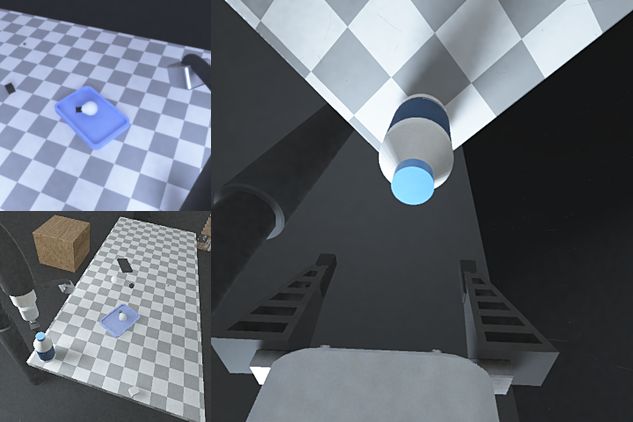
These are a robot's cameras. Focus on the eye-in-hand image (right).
[request] Estimate depth: pixel (531, 173). No need to be exact.
[reply] 53 centimeters.
[request] How far does pixel (595, 237) lie from the point of view of this shot? No need to be exact.
[reply] 35 centimeters.
[request] So how far away from us is the bottle near (417, 148) in this picture? No need to be exact.
[reply] 21 centimeters.
[request] Along the viewing direction, how far away is pixel (240, 277)? No need to be exact.
[reply] 146 centimeters.
[request] Depth reading at pixel (602, 371)? No need to be exact.
[reply] 25 centimeters.
[request] I need to know: is pixel (242, 160) over 300 centimeters from the camera?
[reply] No.
[request] How far from pixel (531, 173) is the bottle near (417, 148)? No need to be exact.
[reply] 38 centimeters.
